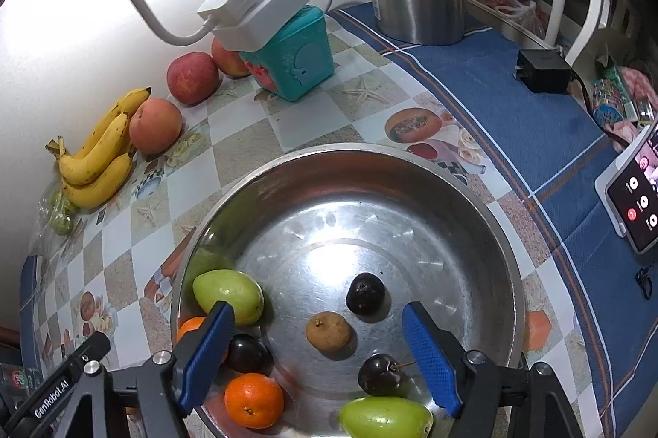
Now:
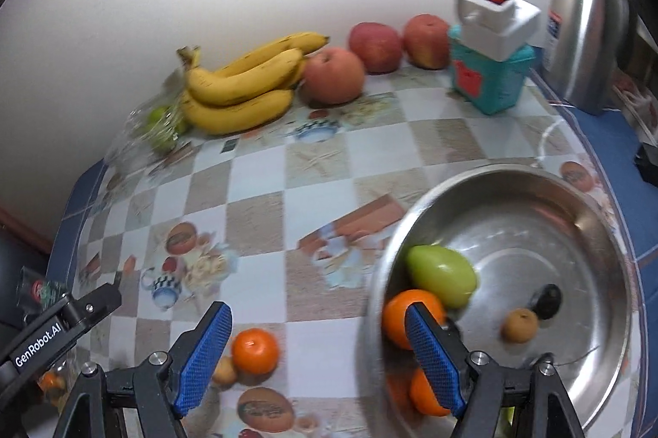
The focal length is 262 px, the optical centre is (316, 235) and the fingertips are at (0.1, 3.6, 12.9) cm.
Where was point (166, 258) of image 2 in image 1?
[83, 325]
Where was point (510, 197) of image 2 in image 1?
[305, 185]
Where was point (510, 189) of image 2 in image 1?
[299, 178]
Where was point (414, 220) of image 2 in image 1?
[191, 250]
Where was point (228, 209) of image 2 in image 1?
[105, 274]
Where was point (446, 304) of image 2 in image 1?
[239, 322]
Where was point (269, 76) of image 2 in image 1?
[106, 149]
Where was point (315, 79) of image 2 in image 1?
[136, 138]
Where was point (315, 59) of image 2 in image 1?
[134, 119]
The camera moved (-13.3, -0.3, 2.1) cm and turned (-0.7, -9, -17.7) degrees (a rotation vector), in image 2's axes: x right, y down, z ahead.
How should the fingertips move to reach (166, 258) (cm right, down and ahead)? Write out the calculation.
Match in image 1: (83, 325)
Lens distortion: too large to triangulate
Depth ≈ 27.2 cm
Right of the camera ≈ -17.7 cm
Down from the camera ≈ 2.7 cm
From the fingertips = (right, down, depth) - fingertips = (-17.7, 2.7, 27.2) - (0.1, 3.6, 12.9) = (-17.8, -0.9, 14.3) cm
Would closing now pinch that exact spot? no
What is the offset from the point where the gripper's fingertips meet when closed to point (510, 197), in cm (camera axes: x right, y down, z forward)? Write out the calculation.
Match in image 1: (305, 185)
Lens distortion: too large to triangulate
Depth ≈ 17.4 cm
Right of the camera ≈ 16.4 cm
Down from the camera ≈ -3.2 cm
From the fingertips = (right, down, depth) - fingertips = (16.4, -3.2, 17.4) - (0.1, 3.6, 12.9) = (16.3, -6.8, 4.5) cm
Would closing now pinch that exact spot? no
